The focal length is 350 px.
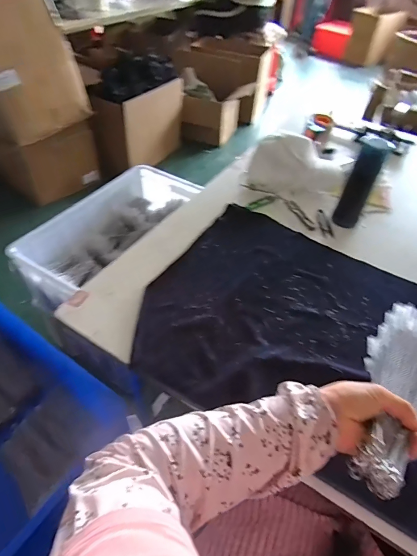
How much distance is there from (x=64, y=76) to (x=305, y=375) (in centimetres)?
166.6

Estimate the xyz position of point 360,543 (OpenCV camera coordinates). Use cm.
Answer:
(20.8, 36.2, 47.9)

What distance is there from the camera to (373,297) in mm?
702

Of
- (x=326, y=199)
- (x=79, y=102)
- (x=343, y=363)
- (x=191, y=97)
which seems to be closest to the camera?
(x=343, y=363)

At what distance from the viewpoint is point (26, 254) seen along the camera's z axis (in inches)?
40.15

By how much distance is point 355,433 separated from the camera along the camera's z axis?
0.331 metres

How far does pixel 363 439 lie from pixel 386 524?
0.206 meters

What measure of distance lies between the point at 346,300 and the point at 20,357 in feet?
2.770

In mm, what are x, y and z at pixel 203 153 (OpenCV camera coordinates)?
(-33, -881, 2488)

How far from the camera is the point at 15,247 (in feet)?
3.262

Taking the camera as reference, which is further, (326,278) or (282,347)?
(326,278)

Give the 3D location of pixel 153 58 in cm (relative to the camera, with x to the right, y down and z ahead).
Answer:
(-29.4, -117.1, 187.4)

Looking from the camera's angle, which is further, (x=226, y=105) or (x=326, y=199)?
(x=226, y=105)

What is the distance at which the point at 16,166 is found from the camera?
174.4 cm

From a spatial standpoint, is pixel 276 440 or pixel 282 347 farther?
pixel 282 347

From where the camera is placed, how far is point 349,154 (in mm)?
1103

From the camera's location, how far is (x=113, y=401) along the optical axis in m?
0.837

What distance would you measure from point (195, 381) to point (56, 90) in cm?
156.4

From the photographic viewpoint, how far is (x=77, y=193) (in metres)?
2.064

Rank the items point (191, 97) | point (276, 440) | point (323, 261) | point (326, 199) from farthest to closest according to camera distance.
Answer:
point (191, 97)
point (326, 199)
point (323, 261)
point (276, 440)

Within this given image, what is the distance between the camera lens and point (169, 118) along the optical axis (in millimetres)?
2177

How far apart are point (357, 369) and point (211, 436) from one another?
0.349 metres

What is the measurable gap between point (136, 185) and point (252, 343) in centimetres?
98.0
